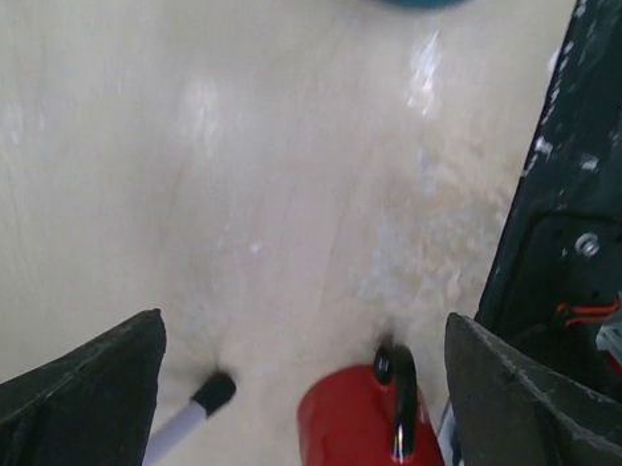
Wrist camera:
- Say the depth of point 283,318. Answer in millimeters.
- The distance between the lens and point 283,318 is 347 millimeters.
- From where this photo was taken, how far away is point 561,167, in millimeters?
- Looking through the camera, point 561,167 is about 311 millimeters away.
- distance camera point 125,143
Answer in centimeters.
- The camera sees point 125,143 at a depth of 28.6 centimeters.
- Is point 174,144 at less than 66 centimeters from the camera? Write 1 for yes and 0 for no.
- 1
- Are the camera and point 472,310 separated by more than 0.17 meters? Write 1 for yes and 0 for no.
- 1
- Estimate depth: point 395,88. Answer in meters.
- Point 395,88 sits 0.284 meters from the camera.
